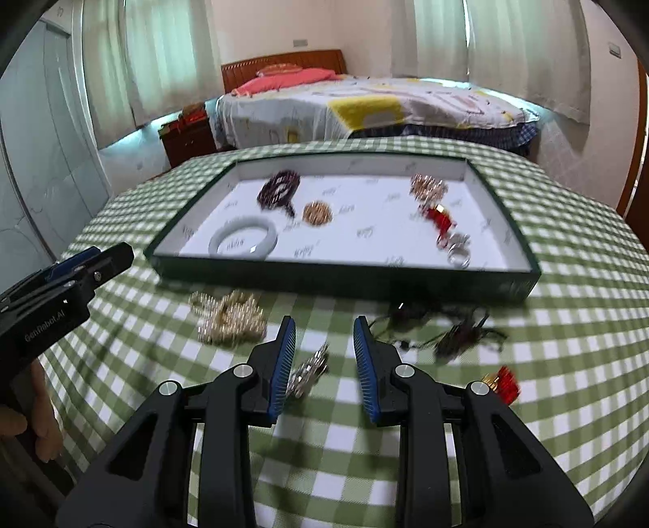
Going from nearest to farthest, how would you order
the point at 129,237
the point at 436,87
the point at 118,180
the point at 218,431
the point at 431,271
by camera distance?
the point at 218,431 → the point at 431,271 → the point at 129,237 → the point at 436,87 → the point at 118,180

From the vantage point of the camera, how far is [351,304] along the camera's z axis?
0.573 ft

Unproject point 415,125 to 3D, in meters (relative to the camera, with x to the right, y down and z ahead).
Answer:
(0.269, -0.402, 0.624)

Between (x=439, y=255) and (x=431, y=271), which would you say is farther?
(x=439, y=255)

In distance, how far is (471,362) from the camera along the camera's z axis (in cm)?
12.9

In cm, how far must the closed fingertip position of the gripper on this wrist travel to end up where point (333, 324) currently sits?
3.7

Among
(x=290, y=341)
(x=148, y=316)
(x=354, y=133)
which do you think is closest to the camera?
(x=290, y=341)

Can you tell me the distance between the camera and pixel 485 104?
2.823 feet

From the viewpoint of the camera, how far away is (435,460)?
4.1cm

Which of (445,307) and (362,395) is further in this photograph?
(445,307)

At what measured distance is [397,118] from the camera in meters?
0.591

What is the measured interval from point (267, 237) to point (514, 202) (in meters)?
0.312

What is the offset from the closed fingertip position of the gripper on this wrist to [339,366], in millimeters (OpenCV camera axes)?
(8, 27, 13)

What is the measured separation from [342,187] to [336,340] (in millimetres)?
206

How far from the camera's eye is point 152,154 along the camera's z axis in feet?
6.167

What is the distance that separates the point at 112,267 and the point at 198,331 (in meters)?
0.081

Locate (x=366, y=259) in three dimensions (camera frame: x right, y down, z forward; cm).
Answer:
(3.5, -0.2, 20.5)

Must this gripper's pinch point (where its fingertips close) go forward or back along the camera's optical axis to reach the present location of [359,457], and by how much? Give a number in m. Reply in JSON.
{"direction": "back", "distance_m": 0.030}

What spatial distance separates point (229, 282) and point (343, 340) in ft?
0.338

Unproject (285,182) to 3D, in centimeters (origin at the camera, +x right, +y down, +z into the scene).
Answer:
(-5.1, -10.3, 31.3)

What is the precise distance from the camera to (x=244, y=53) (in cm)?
176.7

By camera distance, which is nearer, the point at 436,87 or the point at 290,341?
the point at 290,341

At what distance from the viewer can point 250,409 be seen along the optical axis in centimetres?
6.3

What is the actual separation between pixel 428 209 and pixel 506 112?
4.109 ft

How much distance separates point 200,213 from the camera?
0.907 ft

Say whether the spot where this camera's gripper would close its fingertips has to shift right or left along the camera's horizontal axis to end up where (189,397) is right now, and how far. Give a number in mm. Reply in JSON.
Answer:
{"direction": "left", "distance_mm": 47}

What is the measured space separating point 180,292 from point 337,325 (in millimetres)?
146
